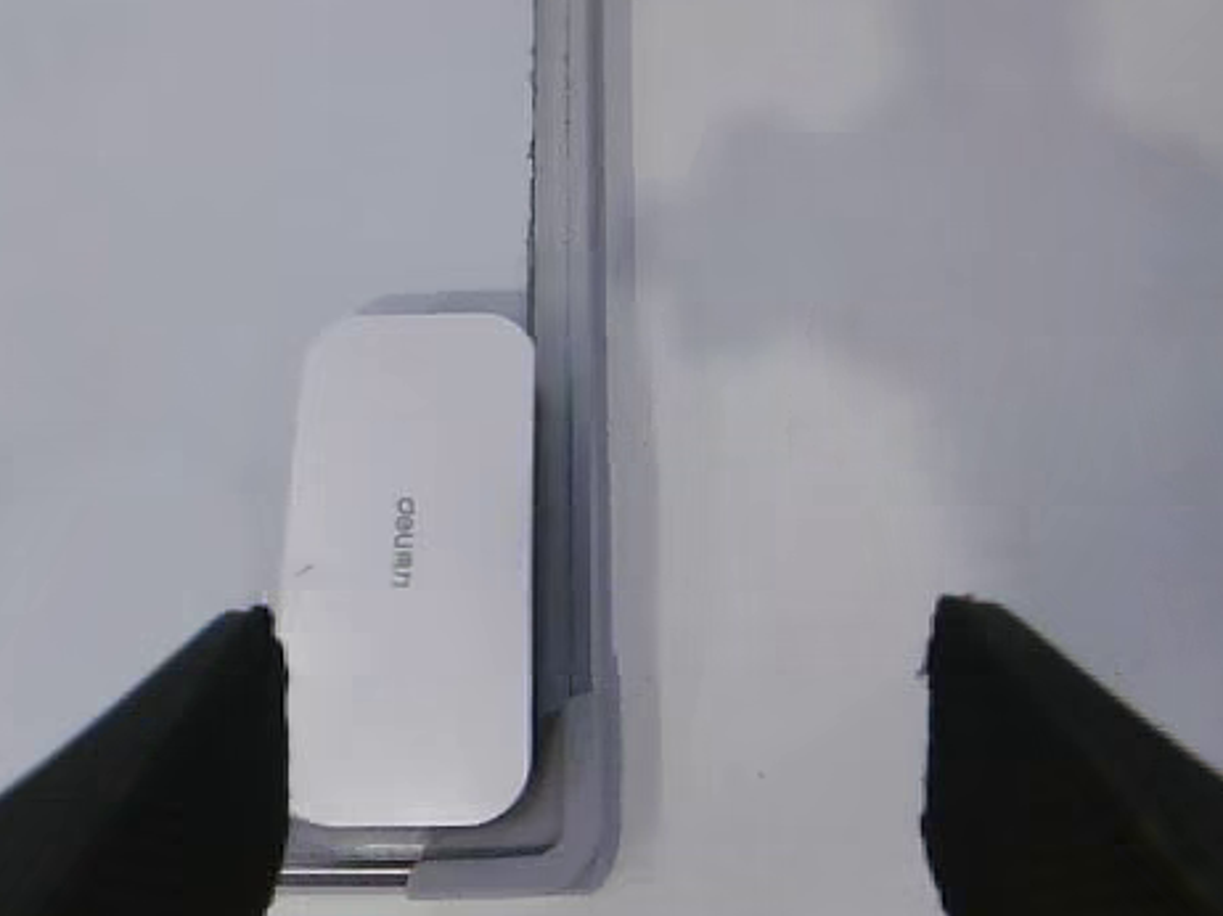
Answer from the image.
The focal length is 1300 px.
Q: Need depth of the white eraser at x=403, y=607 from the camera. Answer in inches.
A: Seen from the camera, the white eraser at x=403, y=607 lies at a depth of 12.2 in.
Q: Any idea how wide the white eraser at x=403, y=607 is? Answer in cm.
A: The breadth of the white eraser at x=403, y=607 is about 6.0 cm.
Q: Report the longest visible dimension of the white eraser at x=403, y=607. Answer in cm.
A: The estimate for the length of the white eraser at x=403, y=607 is 12.9 cm.
